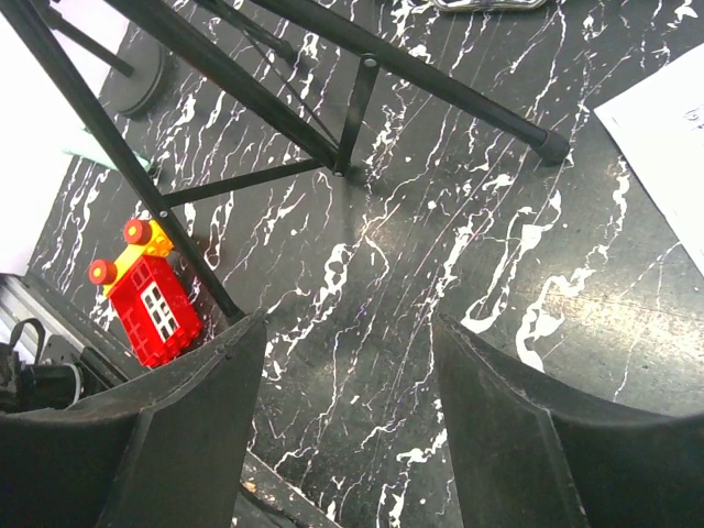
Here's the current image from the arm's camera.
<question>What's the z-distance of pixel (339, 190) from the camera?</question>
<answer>39.3 centimeters</answer>
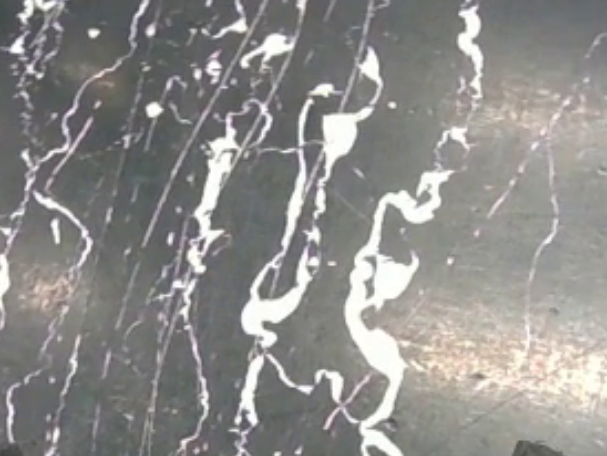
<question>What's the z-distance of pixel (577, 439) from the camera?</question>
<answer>29.3 centimeters</answer>
